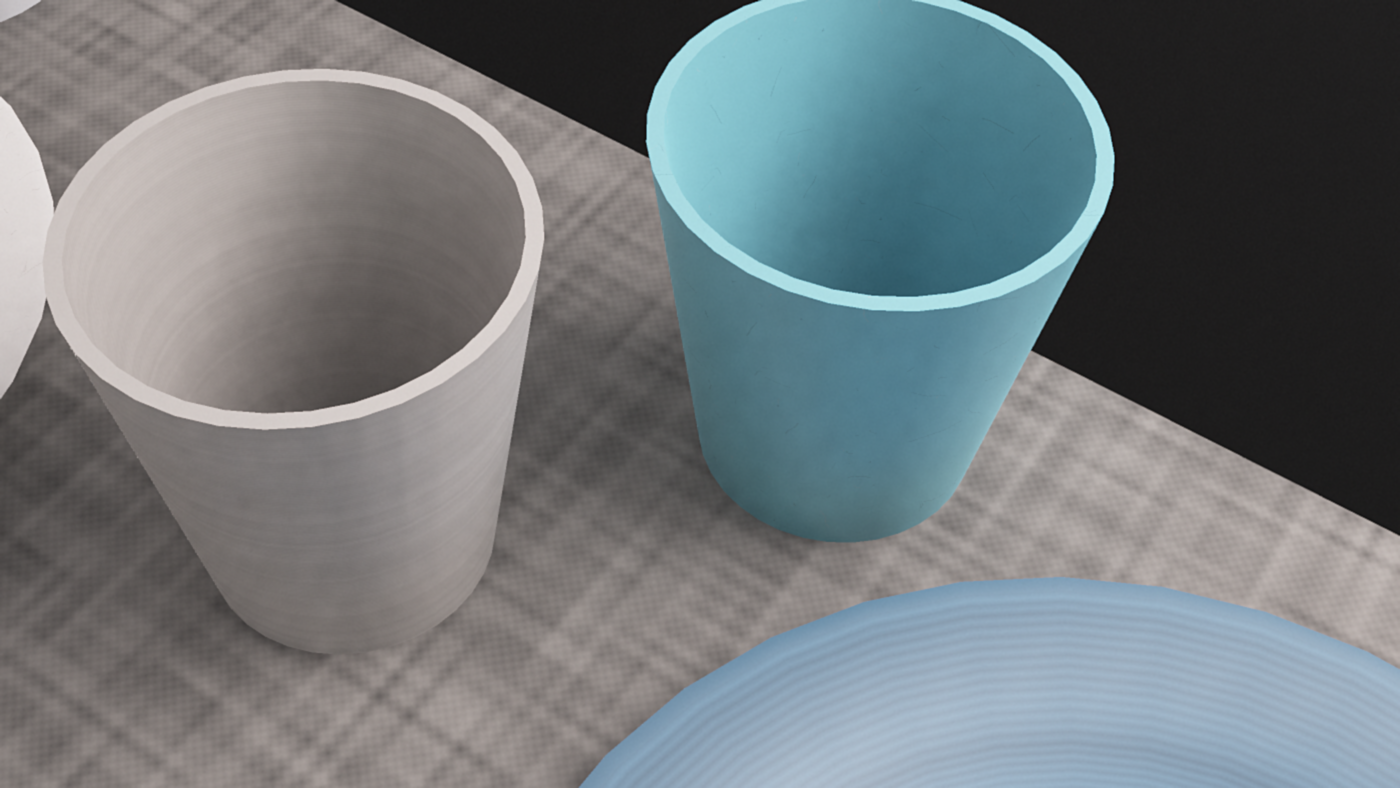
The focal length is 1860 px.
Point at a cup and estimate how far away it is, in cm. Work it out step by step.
Location: (305, 308)
Edge pixels: (196, 91), (486, 564)
Size in pixels = √((486 − 196)² + (564 − 91)²) = 555 px
True size ≈ 10.3 cm
Distance from the camera = focal length × true size ÷ size in pixels = 1860 × 10.3 ÷ 555 = 34.5 cm
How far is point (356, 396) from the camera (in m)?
0.379
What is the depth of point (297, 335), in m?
0.365
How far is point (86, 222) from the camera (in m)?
0.310
